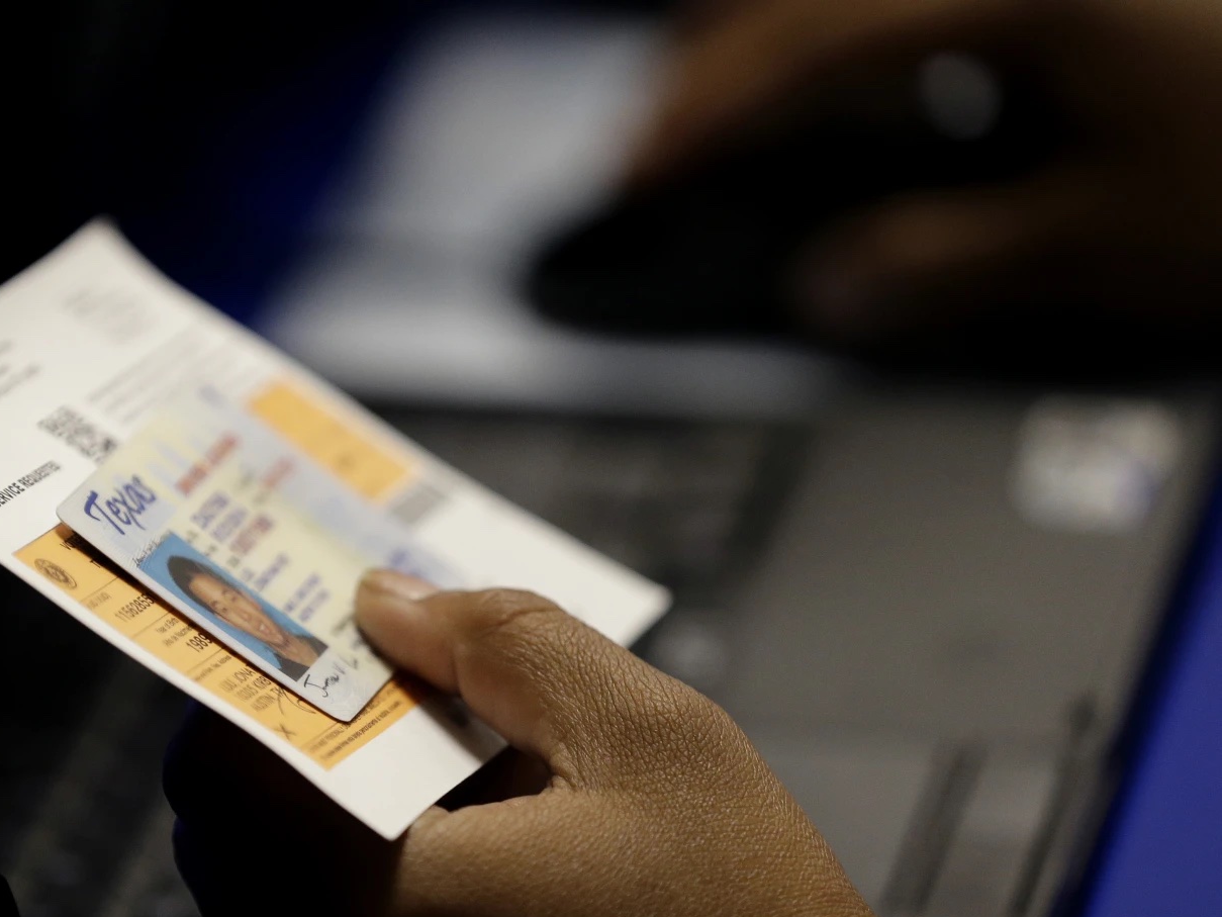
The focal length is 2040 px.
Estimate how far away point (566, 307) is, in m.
0.362
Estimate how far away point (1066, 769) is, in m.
0.276
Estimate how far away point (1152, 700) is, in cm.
27.8
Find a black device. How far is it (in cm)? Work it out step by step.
Pixel: (782, 203)
Endpoints: (540, 310), (1038, 92)
Apparent span = √((1038 − 540)² + (310 − 92)²) = 544 px
Actual span ≈ 10.0 cm
Distance = focal length × actual span / apparent span = 2040 × 10.0 / 544 = 37.5 cm
